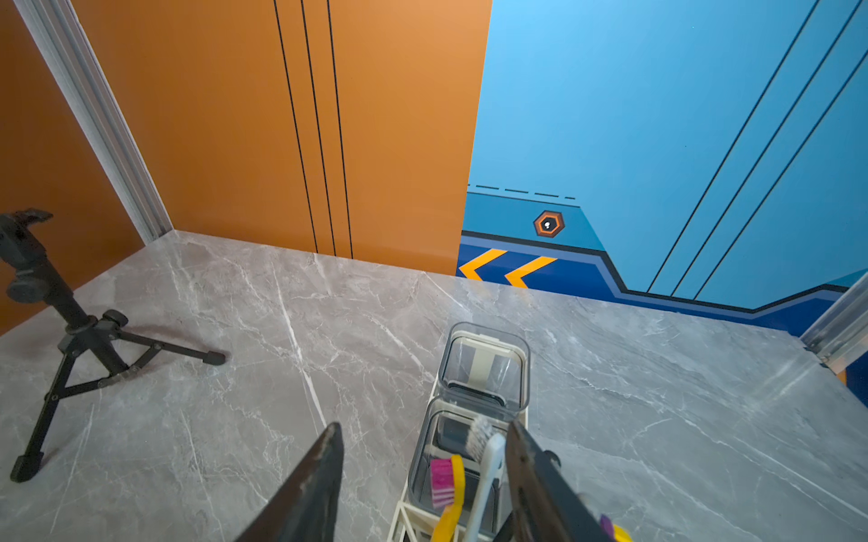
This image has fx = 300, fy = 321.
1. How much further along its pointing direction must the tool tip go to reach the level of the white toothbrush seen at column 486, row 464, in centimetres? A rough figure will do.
It's 2 centimetres.
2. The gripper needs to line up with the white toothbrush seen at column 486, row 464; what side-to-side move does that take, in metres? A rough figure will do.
I'd say 0.03 metres right.
